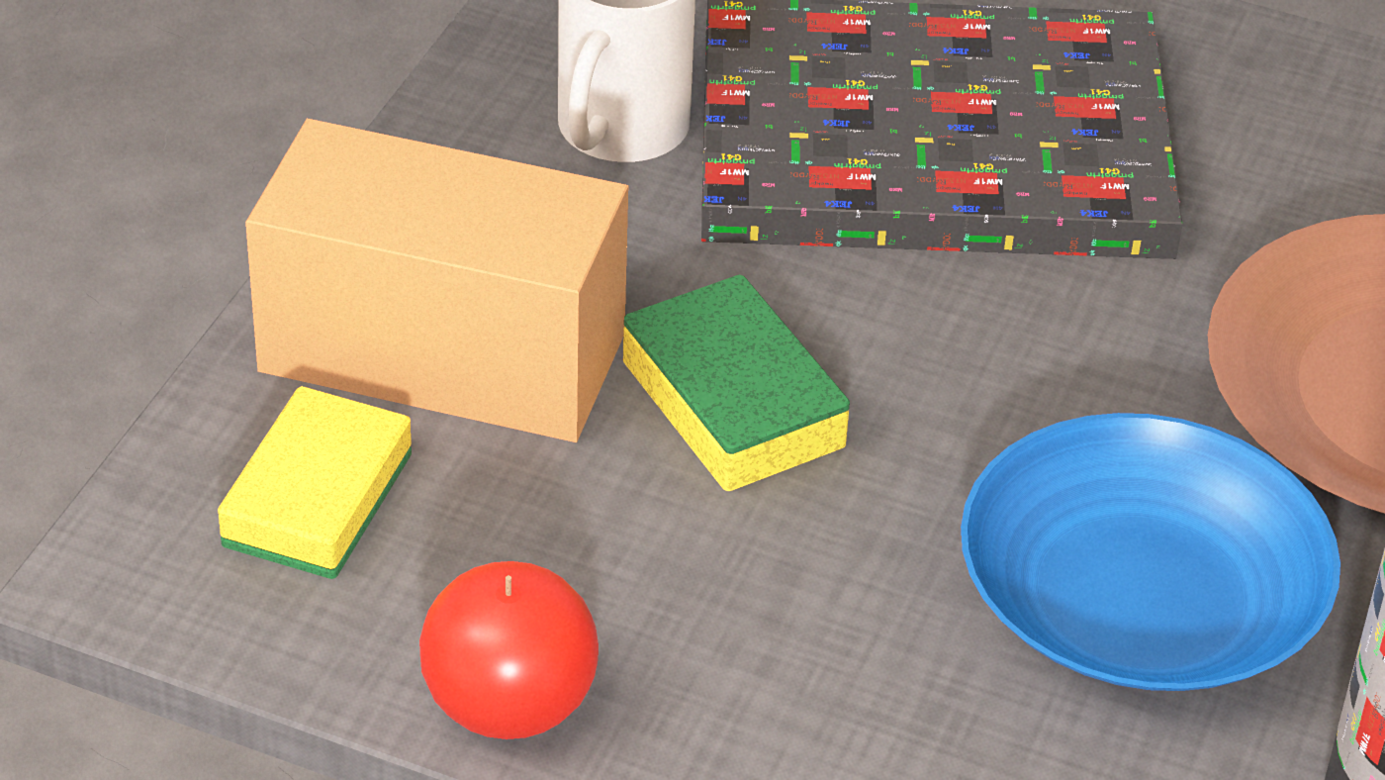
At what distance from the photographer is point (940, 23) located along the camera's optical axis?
1797mm

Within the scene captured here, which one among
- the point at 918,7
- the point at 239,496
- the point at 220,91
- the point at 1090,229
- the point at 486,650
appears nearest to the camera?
the point at 486,650

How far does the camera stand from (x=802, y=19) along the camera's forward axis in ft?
5.890

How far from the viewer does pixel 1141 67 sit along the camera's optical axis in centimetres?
177.4

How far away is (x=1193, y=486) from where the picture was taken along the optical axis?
1558mm

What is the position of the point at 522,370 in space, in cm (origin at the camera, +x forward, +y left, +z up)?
(156.2, 8.1, 0.9)

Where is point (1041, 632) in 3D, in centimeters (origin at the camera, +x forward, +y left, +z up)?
(149.2, -16.0, -11.1)

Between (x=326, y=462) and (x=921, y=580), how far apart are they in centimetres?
28.5

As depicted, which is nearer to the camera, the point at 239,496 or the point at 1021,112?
the point at 239,496

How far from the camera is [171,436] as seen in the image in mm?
1580

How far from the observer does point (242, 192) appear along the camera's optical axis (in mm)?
2762

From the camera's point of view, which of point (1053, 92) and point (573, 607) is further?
point (1053, 92)

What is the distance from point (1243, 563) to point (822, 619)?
0.202 m

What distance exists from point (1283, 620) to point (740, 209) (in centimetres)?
36.6

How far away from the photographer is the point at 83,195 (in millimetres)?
2752

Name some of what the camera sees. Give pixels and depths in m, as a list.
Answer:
- sponge [316,482]: 1.524 m
- bowl [1150,551]: 1.541 m

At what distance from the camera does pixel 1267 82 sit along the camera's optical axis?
1.810 m

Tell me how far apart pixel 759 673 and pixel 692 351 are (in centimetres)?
18.5
